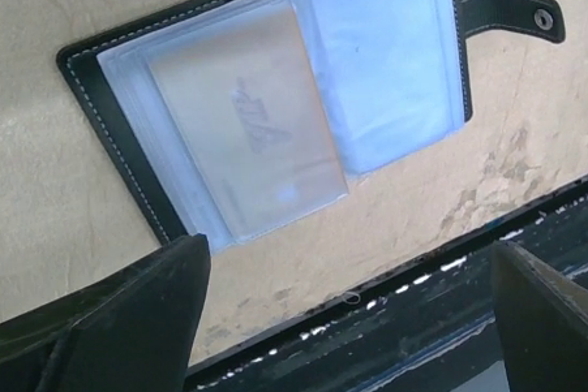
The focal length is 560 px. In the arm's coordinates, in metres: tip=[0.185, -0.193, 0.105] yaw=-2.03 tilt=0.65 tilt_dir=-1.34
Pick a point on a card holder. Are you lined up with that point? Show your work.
Card holder: pixel (270, 87)
Going straight down, the gripper lands at: (238, 134)
Offset right in the picture: about 0.014 m
Offset up in the picture: about 0.017 m
Picture right, in the arm's axes = (cos(yaw), sin(yaw)) = (cos(-2.03), sin(-2.03)) = (-0.443, -0.896)
Picture up, in the arm's axes = (-sin(yaw), cos(yaw)) = (0.896, -0.443)
Move = offset right * picture right + offset up * picture up = 0.014 * (-0.443, -0.896) + 0.017 * (0.896, -0.443) = (0.009, -0.020) m
Goal = tip + move = (0.185, -0.193) + (0.009, -0.020) = (0.194, -0.213) m
Length of the move = sqrt(0.009^2 + (-0.020)^2) = 0.022 m
Lined up (within 0.02 m)? 0.022 >= 0.02, so no
